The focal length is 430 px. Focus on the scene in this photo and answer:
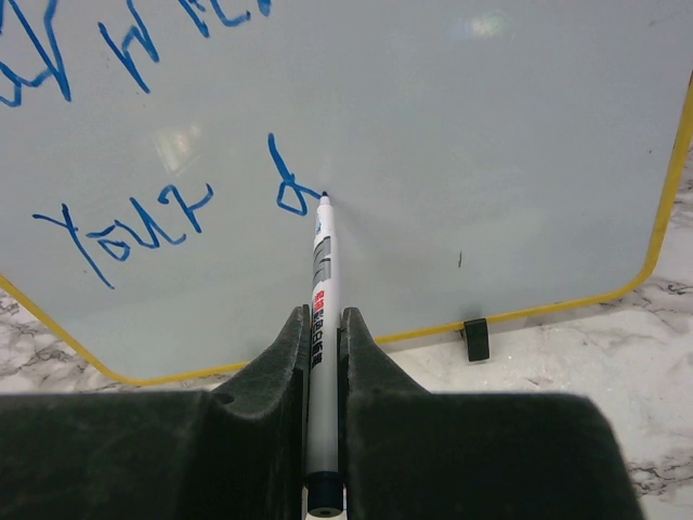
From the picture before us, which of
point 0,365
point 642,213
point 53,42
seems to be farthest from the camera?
point 0,365

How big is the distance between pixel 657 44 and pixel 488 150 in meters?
0.070

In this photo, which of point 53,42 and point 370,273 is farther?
point 370,273

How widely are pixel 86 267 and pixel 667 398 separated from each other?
33.1 centimetres

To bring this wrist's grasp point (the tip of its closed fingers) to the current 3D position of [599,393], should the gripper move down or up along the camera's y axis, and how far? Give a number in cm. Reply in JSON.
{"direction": "down", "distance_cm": 5.8}

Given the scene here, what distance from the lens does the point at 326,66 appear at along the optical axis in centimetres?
16.1

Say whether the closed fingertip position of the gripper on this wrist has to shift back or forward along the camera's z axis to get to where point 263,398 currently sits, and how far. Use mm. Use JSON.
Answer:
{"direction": "back", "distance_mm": 72}

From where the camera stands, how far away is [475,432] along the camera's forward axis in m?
0.034

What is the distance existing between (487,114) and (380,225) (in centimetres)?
7.0

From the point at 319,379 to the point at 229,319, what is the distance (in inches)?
6.44

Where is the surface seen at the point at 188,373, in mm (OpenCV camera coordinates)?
(-110, 75, 288)

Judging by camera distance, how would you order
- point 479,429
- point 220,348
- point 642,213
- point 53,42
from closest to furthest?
1. point 479,429
2. point 53,42
3. point 642,213
4. point 220,348

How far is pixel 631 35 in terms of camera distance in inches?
6.16

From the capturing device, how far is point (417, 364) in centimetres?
27.9

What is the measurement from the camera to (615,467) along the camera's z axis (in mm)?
32

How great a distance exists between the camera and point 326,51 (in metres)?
0.157

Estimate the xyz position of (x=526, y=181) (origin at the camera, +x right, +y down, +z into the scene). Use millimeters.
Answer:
(82, -38, 196)

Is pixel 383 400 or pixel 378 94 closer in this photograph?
pixel 383 400

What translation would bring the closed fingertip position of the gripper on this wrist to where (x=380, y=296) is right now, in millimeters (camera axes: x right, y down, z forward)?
(23, 0, 95)

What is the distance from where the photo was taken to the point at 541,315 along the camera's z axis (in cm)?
27.3

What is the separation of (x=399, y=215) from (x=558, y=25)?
98 mm

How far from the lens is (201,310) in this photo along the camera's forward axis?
24.8cm

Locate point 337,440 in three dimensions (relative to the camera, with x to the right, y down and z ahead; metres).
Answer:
(-0.003, 0.037, 0.089)

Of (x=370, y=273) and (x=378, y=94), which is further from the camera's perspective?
(x=370, y=273)

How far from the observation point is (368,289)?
24.0 centimetres

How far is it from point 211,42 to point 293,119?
4.1 centimetres

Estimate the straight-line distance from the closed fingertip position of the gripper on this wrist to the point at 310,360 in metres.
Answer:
0.038
